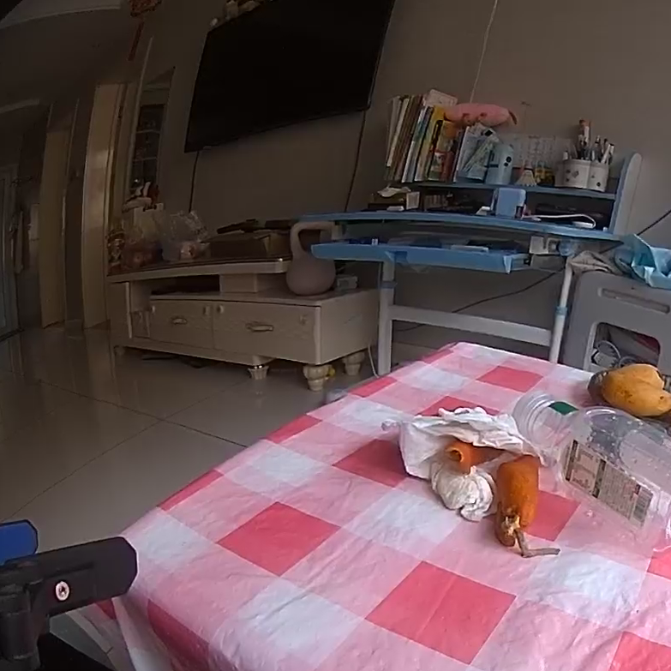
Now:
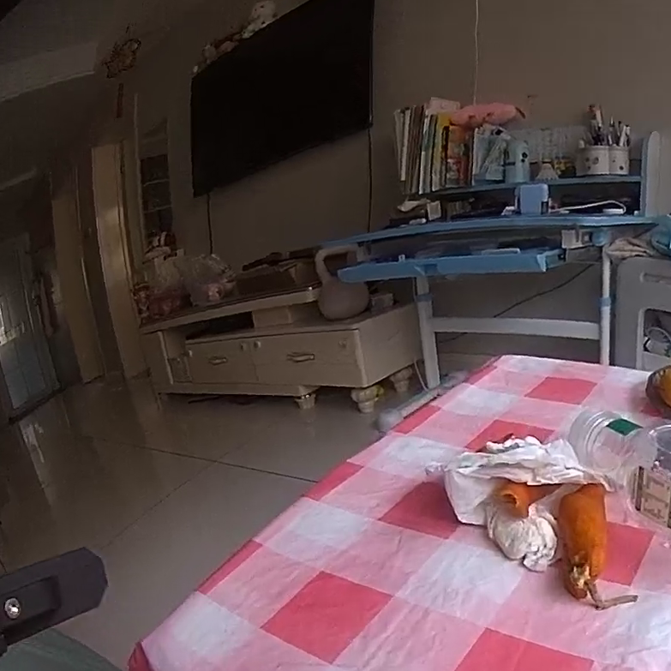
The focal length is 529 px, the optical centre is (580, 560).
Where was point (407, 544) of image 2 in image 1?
[356, 488]
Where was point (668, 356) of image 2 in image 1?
[614, 370]
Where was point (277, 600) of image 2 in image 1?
[233, 521]
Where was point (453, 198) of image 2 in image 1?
[433, 191]
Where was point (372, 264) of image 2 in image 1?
[345, 244]
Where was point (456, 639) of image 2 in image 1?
[394, 568]
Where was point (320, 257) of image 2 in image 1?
[295, 230]
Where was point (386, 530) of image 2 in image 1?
[339, 475]
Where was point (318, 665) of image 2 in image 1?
[266, 577]
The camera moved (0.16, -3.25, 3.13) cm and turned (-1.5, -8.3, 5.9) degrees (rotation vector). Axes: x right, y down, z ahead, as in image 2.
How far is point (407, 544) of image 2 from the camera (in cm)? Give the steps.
Match in image 1: (356, 488)
Lens distortion: too large to triangulate
Depth by eye ≈ 30.0 cm
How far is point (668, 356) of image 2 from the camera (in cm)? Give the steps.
Match in image 1: (614, 370)
Lens distortion: too large to triangulate
Depth by eye ≈ 124.0 cm
